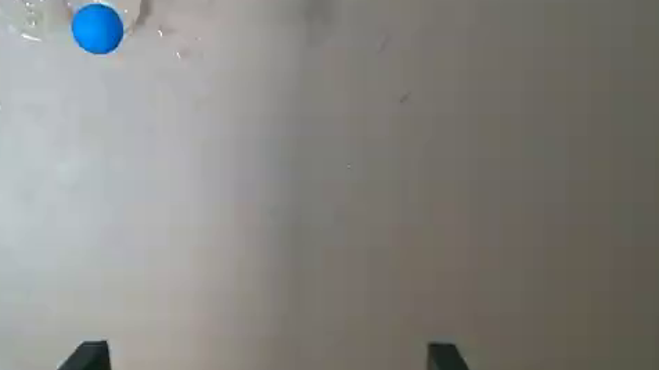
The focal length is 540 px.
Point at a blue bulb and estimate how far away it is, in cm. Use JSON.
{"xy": [98, 29], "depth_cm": 36.1}
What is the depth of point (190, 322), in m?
0.620
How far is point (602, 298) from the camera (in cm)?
57.2
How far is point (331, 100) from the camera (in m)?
0.558
